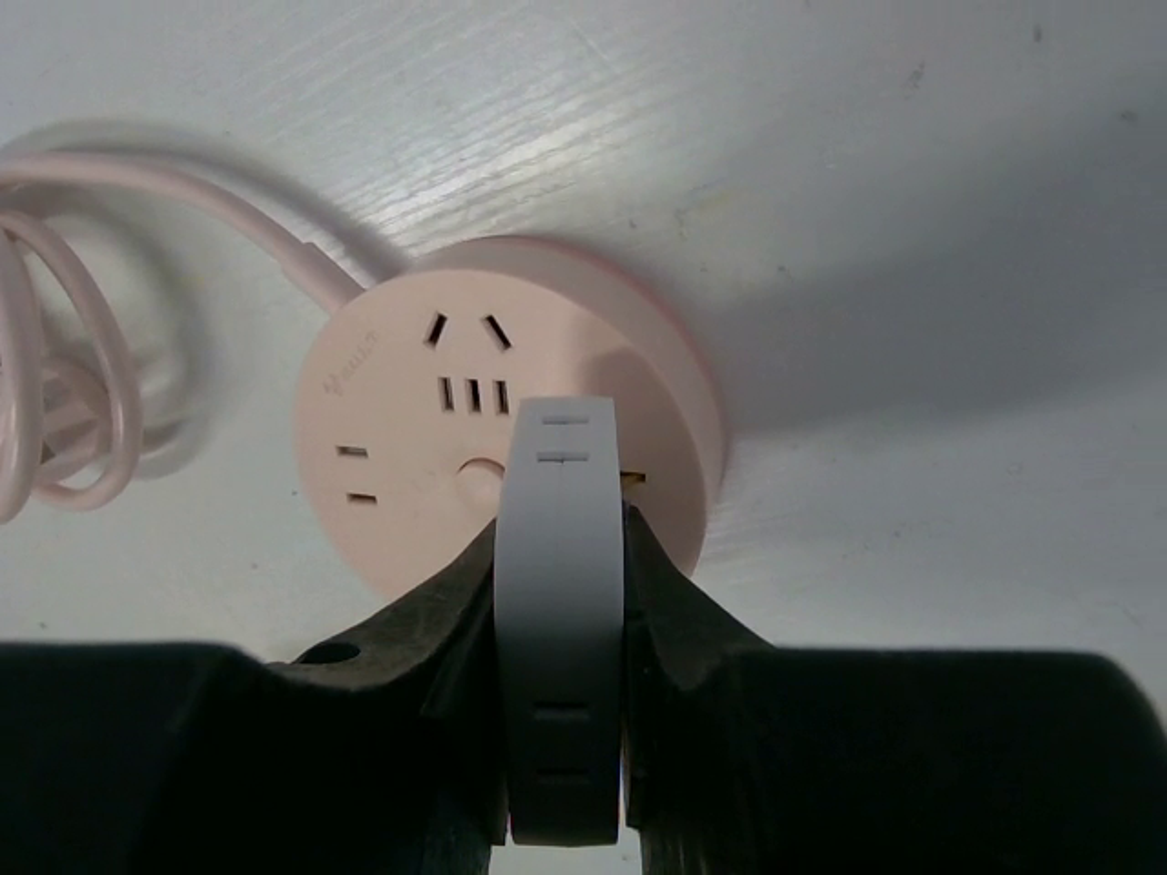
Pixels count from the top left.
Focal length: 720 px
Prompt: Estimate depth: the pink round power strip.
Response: 0.153 m

